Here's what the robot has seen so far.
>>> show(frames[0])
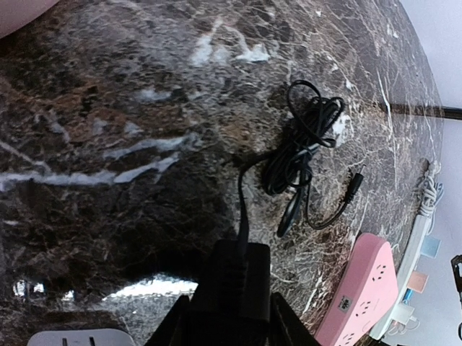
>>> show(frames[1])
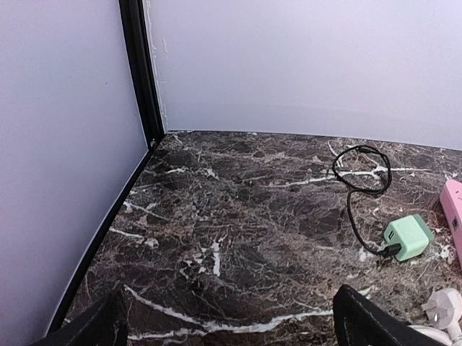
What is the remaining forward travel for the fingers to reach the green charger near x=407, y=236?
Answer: 92 millimeters
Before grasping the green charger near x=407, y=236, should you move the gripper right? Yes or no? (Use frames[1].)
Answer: yes
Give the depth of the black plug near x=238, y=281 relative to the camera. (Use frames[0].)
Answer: 81 millimeters
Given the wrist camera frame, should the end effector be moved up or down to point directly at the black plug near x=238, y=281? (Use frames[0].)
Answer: up
